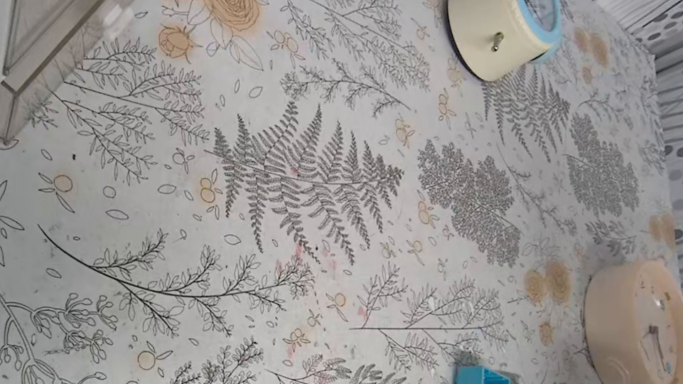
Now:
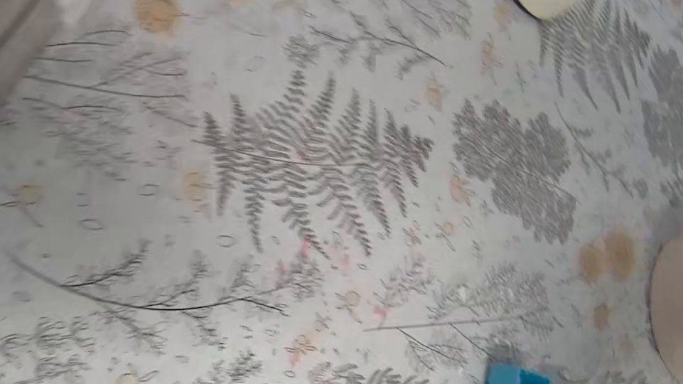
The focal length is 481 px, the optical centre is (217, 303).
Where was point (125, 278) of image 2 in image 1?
[145, 264]
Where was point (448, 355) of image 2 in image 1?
[422, 357]
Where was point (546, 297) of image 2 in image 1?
[500, 312]
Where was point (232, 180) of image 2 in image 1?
[238, 187]
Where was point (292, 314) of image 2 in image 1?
[289, 309]
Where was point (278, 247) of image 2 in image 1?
[277, 248]
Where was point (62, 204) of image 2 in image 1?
[92, 194]
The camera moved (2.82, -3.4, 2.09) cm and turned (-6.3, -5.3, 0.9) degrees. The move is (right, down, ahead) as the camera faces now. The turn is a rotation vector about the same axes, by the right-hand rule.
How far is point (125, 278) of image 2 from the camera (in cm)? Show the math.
Match in image 1: (145, 264)
Lens distortion: small
Without the rotation = (145, 264) rotated by (6.3, 5.3, -0.9) degrees = (188, 211)
Parallax in y = 211 - 278 = -67 px
Pixels from centre = 211 - 303 = -92 px
Depth = (focal length · move down - pixels from centre · move ahead) / parallax = (481 · (-3.4) - (-92) · 2.09) / (-67) = (-1635.4 - (-192.28)) / (-67) = -1443.12 / (-67) = 21.5 cm
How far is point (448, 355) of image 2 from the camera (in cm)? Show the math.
Match in image 1: (422, 357)
Lens distortion: small
Without the rotation = (422, 357) rotated by (6.3, 5.3, -0.9) degrees = (476, 301)
Parallax in y = 301 - 355 = -54 px
Pixels from centre = 301 - 303 = -2 px
Depth = (focal length · move down - pixels from centre · move ahead) / parallax = (481 · (-3.4) - (-2) · 2.09) / (-54) = (-1635.4 - (-4.18)) / (-54) = -1631.22 / (-54) = 30.2 cm
